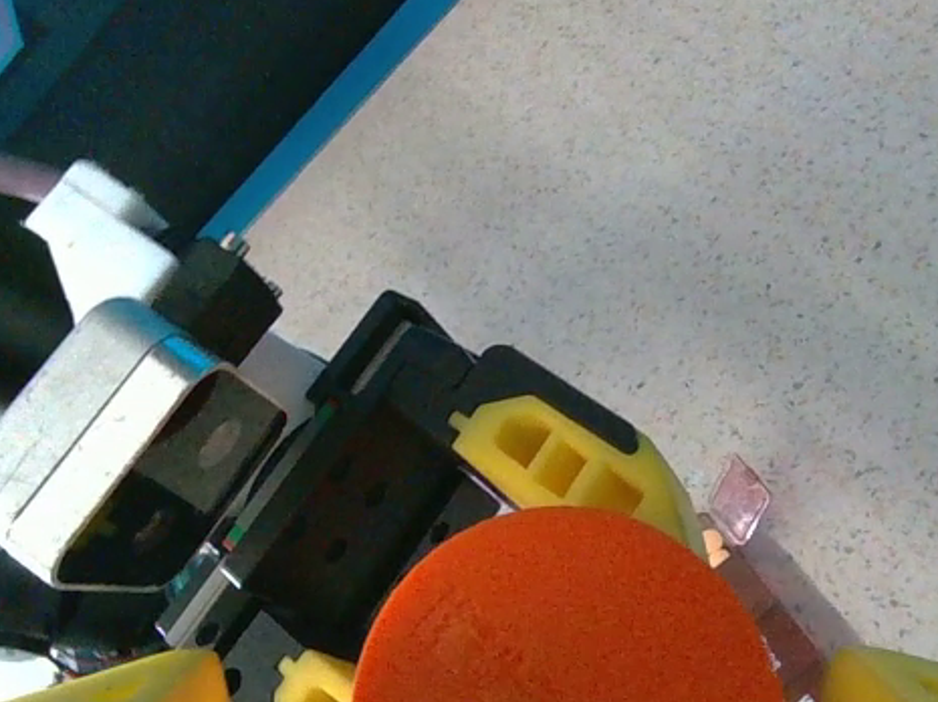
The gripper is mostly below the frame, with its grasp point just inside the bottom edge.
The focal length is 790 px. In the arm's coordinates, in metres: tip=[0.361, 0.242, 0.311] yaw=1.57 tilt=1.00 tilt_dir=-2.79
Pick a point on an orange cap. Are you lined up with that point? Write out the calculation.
Orange cap: pixel (559, 690)
Going straight down, the gripper lands at: (523, 688)
Offset right in the image ≈ 0.008 m
Offset up in the image ≈ -0.001 m
Image right, in the arm's axes = (cos(yaw), sin(yaw)) = (cos(1.57), sin(1.57)) = (0.001, 1.000)
Image up, in the arm's axes = (-sin(yaw), cos(yaw)) = (-1.000, 0.001)
Move = offset right × image right + offset up × image up = 0.008 × (0.001, 1.000) + (-0.001) × (-1.000, 0.001) = (0.001, 0.008) m
Target = tip + move = (0.361, 0.242) + (0.001, 0.008) = (0.362, 0.250) m
Length of the move = √(0.001² + 0.008²) = 0.008 m
Lined up (within 0.02 m)? 0.008 < 0.02, so yes
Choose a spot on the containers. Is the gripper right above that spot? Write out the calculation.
Containers: pixel (787, 650)
Going straight down, the gripper lands at: (523, 688)
Offset right in the image ≈ -0.018 m, ignoring height (the point only appears right of the landing spot because of the viewpoint)
Offset up in the image ≈ 0.038 m
Image right, in the arm's axes = (cos(yaw), sin(yaw)) = (cos(1.57), sin(1.57)) = (0.001, 1.000)
Image up, in the arm's axes = (-sin(yaw), cos(yaw)) = (-1.000, 0.001)
Move = offset right × image right + offset up × image up = -0.018 × (0.001, 1.000) + 0.038 × (-1.000, 0.001) = (-0.038, -0.018) m
Target = tip + move = (0.361, 0.242) + (-0.038, -0.018) = (0.323, 0.224) m
Length of the move = √((-0.038)² + (-0.018)²) = 0.042 m
Lined up (within 0.02 m)? 0.042 ≥ 0.02, so no
